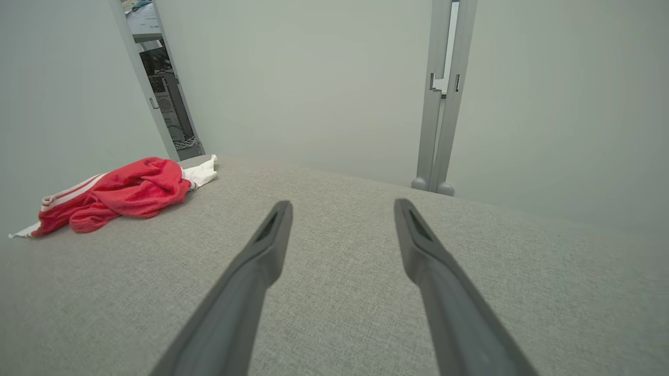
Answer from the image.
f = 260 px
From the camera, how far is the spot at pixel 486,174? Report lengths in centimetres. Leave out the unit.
60.9
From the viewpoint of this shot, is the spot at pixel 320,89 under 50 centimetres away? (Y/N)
N.
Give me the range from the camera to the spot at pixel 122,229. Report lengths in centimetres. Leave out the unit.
35.5
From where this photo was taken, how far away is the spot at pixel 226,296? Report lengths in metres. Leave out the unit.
0.065
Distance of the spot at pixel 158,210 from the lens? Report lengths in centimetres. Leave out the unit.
37.8
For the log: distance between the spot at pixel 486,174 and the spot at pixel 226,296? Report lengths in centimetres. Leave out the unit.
67.1
